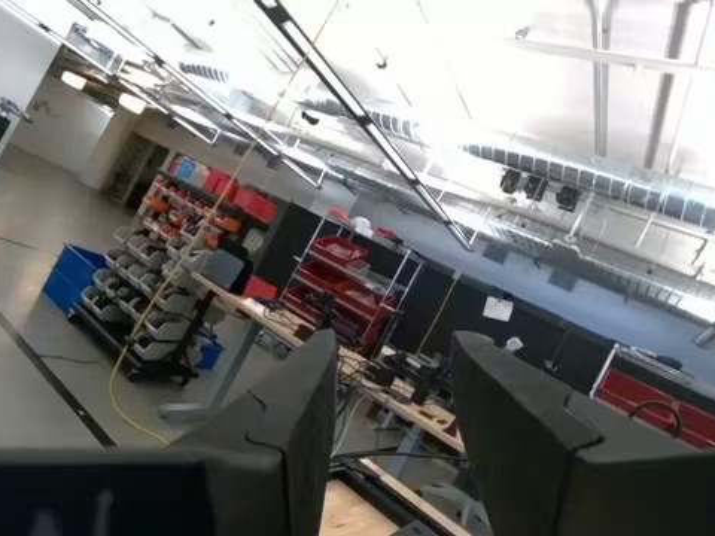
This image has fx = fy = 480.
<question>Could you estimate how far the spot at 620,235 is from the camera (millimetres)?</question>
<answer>approximately 4132 millimetres</answer>
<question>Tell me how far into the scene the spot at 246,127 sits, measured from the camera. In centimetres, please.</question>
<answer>approximately 538.7 centimetres</answer>
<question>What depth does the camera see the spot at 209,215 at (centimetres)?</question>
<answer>approximately 299.6 centimetres</answer>
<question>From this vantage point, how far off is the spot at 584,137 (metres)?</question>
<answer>approximately 3.691 metres</answer>
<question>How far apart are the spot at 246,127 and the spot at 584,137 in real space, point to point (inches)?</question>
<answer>approximately 136.8 inches</answer>
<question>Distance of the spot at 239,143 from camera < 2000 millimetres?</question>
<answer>no</answer>
